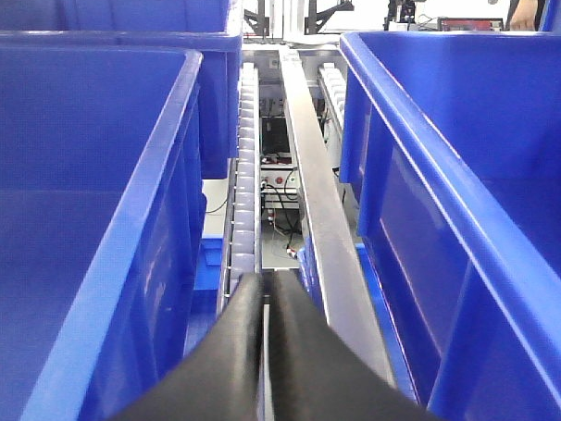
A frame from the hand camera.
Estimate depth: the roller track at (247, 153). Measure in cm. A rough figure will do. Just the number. 64
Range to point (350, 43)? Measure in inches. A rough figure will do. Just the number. 17
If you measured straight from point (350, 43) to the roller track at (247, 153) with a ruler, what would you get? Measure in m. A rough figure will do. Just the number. 0.25
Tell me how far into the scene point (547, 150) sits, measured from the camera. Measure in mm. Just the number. 533
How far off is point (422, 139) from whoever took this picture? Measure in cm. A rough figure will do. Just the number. 26
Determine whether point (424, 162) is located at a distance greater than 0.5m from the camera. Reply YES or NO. NO
